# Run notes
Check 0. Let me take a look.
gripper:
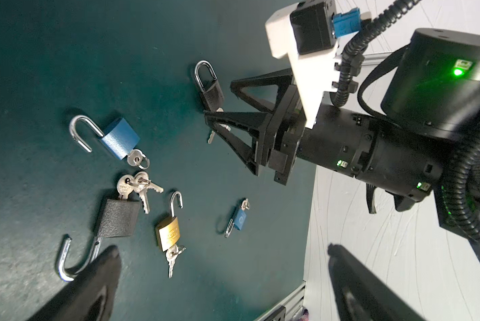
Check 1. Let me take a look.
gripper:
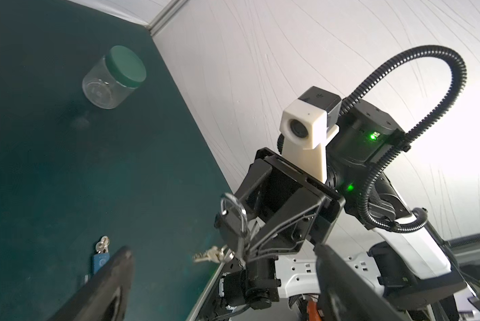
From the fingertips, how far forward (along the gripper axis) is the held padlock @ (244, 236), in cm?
~6.8 centimetres
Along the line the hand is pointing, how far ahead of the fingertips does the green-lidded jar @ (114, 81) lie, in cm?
~37.6 centimetres
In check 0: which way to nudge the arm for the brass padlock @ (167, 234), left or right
left
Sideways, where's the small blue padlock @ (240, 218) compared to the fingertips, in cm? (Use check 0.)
3.0 centimetres right
